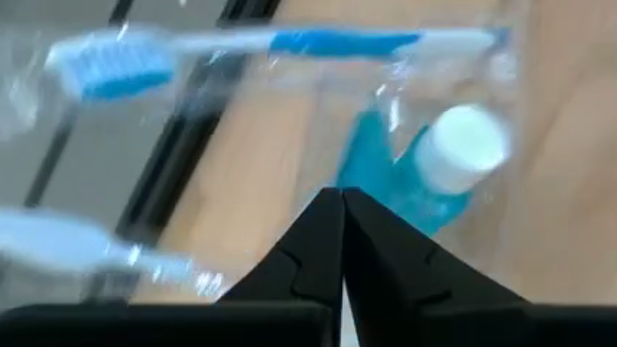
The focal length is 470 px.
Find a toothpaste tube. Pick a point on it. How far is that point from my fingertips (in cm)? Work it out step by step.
Where the fingertips would meet: at (337, 204), depth: about 11.0 cm
Toothpaste tube: at (435, 153), depth: about 14.0 cm
Ahead = object depth - fingertip depth = 14.0 - 11.0 = 3.0 cm
Right of the fingertips: about 3.2 cm
Down from the fingertips: about -1.0 cm
Distance = sqrt(ahead^2 + right^2 + down^2) = sqrt(3.0^2 + 3.2^2 + (-1.0)^2) = 4.5 cm
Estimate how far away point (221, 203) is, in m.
0.27
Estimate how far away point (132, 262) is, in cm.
12.2
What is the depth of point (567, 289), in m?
0.19
